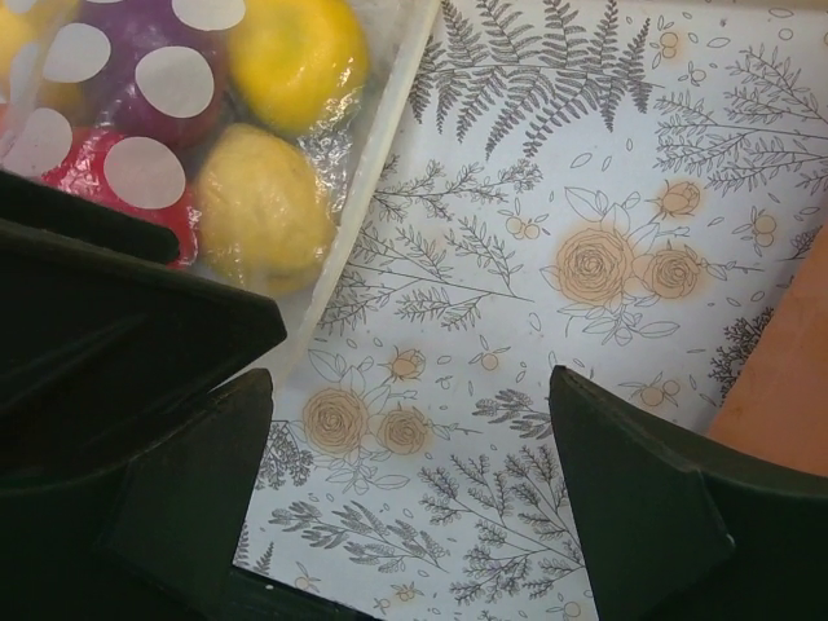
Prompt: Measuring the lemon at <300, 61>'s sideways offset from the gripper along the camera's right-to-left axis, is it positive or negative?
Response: positive

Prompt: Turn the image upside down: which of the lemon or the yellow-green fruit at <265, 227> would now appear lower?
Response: the lemon

